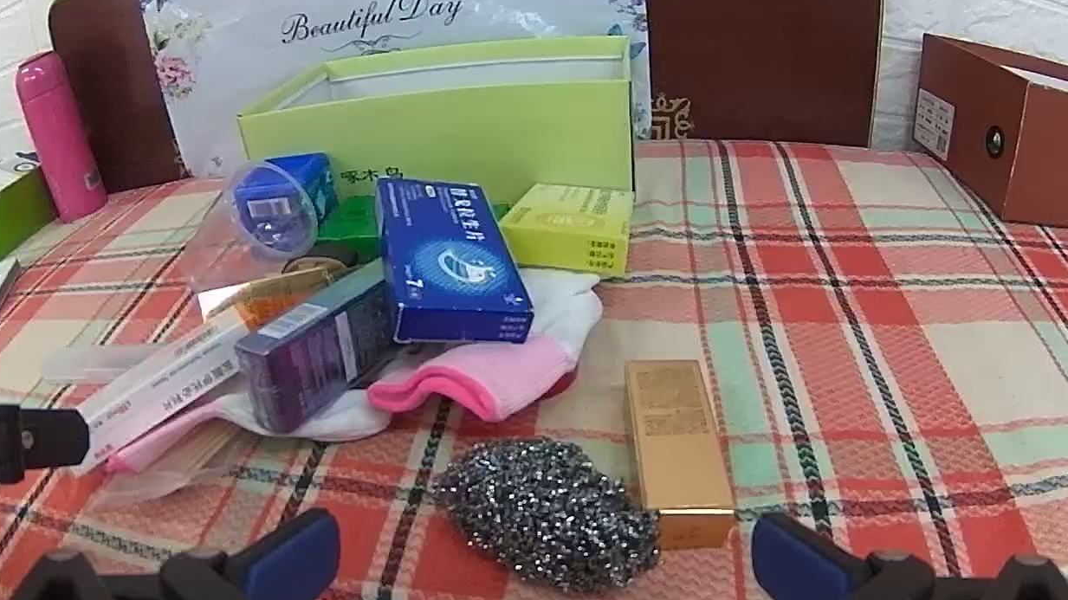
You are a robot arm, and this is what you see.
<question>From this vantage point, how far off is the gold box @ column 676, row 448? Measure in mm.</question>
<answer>Close to 231 millimetres.</answer>
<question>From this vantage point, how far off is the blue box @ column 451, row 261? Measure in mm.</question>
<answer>Close to 275 millimetres.</answer>
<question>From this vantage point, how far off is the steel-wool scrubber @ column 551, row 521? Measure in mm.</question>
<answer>Close to 195 millimetres.</answer>
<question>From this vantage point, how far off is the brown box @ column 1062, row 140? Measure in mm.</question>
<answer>Close to 336 millimetres.</answer>
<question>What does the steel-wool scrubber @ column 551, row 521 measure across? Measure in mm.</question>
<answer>45 millimetres, roughly.</answer>
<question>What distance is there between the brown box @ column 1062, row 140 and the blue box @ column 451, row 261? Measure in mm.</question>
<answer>Somewhere around 439 millimetres.</answer>
